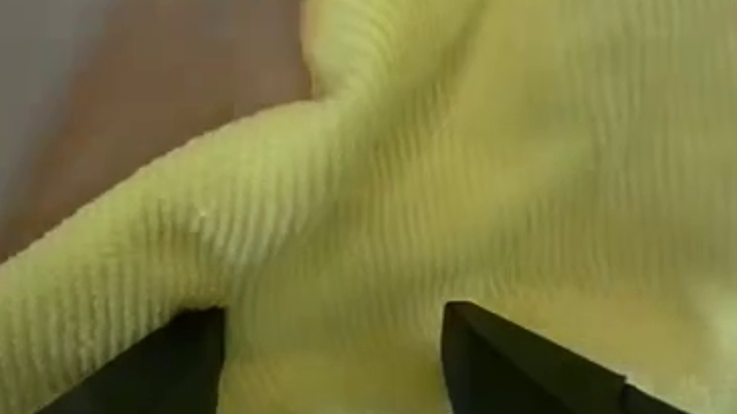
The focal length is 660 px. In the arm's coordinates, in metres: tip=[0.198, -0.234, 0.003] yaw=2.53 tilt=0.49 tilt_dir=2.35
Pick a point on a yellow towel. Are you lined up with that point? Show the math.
Yellow towel: at (570, 150)
Where the gripper would land: (332, 328)
Gap right in the picture ≈ 0.045 m
Gap up in the picture ≈ 0.026 m
Picture right, in the arm's axes = (cos(yaw), sin(yaw)) = (cos(2.53), sin(2.53)) = (-0.819, 0.574)
Picture up, in the arm's axes = (-sin(yaw), cos(yaw)) = (-0.574, -0.819)
Move = gap right · picture right + gap up · picture up = 0.045 · (-0.819, 0.574) + 0.026 · (-0.574, -0.819) = (-0.052, 0.005) m
Goal = tip + move = (0.198, -0.234) + (-0.052, 0.005) = (0.146, -0.229) m
Length of the move = √((-0.052)² + 0.005²) = 0.052 m
Lined up (within 0.02 m)? 0.052 ≥ 0.02, so no
